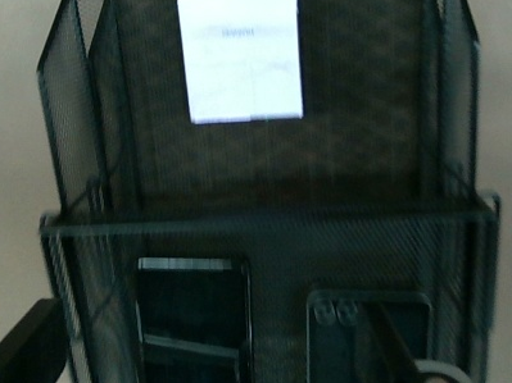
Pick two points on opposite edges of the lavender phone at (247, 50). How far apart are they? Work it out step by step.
Physical size ≈ 9.0 cm
Edges: (183, 55), (299, 47)
Size in the image = √((299 − 183)² + (55 − 47)²) = 116 px
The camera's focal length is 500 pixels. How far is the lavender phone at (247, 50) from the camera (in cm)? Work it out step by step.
Distance from the camera = focal length × physical size ÷ size in the image = 500 × 9.0 ÷ 116 = 38.8 cm
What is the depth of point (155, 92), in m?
0.405
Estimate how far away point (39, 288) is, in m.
0.461
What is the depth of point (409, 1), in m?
0.370
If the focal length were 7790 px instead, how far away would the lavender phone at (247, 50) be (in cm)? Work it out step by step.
Distance from the camera = focal length × physical size ÷ size in the image = 7790 × 9.0 ÷ 116 = 604.4 cm
